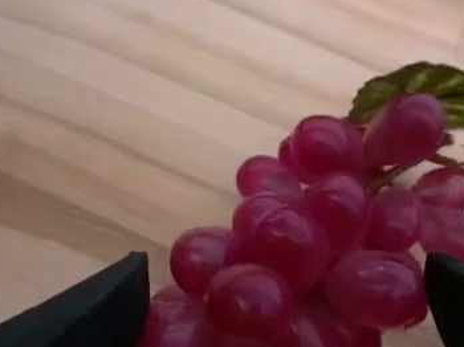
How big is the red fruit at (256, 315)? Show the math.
True size ≈ 1.9 cm
Edges: (216, 275), (278, 338)
Size in the image = √((278 - 216)² + (338 - 275)²) = 88 px
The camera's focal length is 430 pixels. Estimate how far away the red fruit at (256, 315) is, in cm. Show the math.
Depth = focal length × true size / size in the image = 430 × 1.9 / 88 = 9.3 cm
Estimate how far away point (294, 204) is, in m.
0.104
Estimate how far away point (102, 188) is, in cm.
15.5
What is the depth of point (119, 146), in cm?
16.4
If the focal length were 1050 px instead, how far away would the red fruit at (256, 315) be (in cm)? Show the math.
Depth = focal length × true size / size in the image = 1050 × 1.9 / 88 = 22.7 cm
